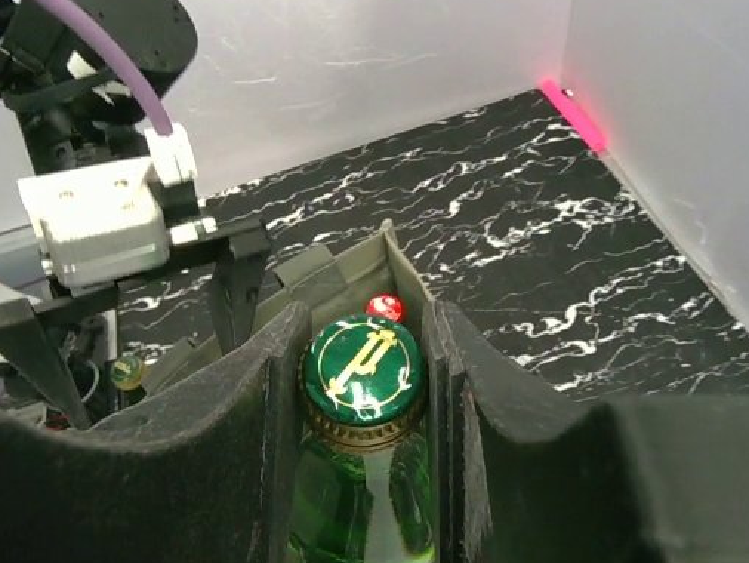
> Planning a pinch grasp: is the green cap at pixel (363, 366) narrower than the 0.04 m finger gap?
Yes
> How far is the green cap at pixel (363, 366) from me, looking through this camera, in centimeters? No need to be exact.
12 cm
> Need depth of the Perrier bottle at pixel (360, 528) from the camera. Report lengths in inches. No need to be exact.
5 in
